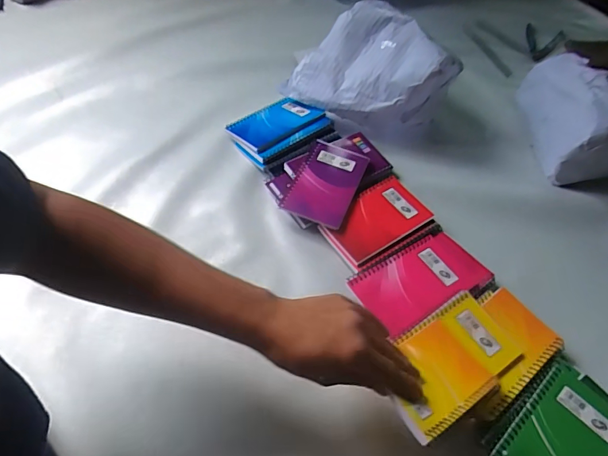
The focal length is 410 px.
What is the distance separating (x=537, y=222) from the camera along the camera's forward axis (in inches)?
22.54

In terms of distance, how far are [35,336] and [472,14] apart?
92.8 centimetres

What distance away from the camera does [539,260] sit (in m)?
0.557

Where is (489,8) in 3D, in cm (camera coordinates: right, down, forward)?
(39.4, -46.5, 87.7)

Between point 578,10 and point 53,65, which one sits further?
point 578,10

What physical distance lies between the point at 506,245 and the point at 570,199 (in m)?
0.122

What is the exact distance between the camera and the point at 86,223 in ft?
1.029

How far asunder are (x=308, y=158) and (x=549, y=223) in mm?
345

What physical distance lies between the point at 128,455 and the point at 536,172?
2.046 ft

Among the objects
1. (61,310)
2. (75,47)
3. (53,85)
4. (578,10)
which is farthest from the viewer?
(578,10)

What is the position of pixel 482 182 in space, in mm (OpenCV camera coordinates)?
(252, -63, 583)

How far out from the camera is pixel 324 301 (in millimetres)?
353

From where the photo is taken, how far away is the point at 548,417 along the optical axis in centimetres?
37.8

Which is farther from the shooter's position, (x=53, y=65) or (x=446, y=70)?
(x=53, y=65)

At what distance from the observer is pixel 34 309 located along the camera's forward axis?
428mm

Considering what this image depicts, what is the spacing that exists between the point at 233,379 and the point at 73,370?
0.520 feet

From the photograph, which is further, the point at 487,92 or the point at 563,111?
the point at 487,92

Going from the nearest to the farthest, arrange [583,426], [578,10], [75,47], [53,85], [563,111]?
[583,426], [563,111], [53,85], [75,47], [578,10]

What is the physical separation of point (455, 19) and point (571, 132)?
0.441 m

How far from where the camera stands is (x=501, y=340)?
0.436 meters

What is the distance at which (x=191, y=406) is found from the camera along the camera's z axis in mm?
409

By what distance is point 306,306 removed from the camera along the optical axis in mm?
347

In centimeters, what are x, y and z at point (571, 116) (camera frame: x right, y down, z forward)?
(35.8, -14.9, 55.3)
